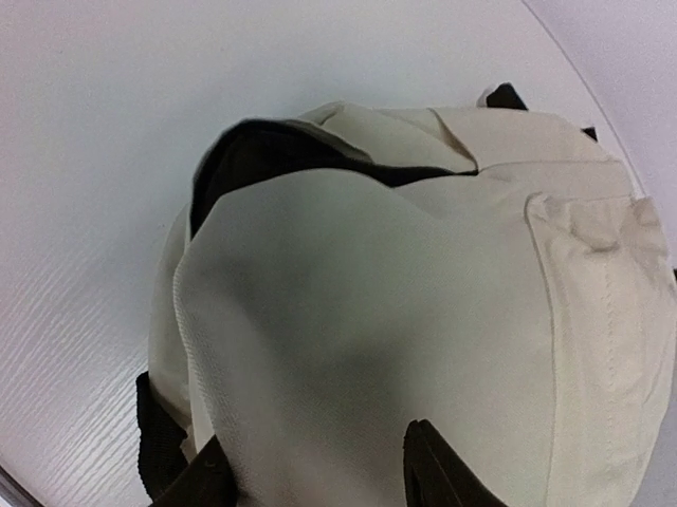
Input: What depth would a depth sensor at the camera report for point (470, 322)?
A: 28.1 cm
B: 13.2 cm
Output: B
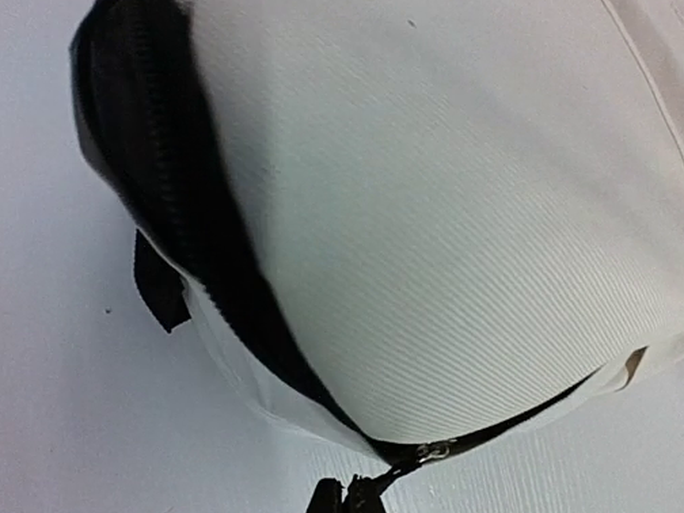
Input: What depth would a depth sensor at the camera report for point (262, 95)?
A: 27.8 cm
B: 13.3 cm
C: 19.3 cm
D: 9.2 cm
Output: D
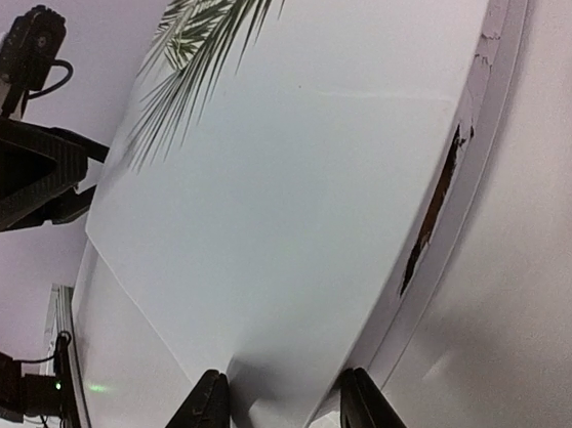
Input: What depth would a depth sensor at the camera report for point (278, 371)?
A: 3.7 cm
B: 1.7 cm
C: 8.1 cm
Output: C
